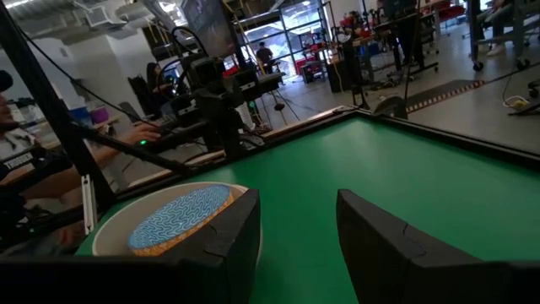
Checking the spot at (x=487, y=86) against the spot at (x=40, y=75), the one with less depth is the spot at (x=40, y=75).
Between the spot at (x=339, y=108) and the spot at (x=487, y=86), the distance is 122.3 inches.
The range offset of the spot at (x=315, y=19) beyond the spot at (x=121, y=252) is 176.1 inches.
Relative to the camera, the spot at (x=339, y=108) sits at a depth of 33.9 inches.
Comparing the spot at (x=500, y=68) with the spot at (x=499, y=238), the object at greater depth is the spot at (x=500, y=68).
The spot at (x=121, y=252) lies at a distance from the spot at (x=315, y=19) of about 204.0 inches.
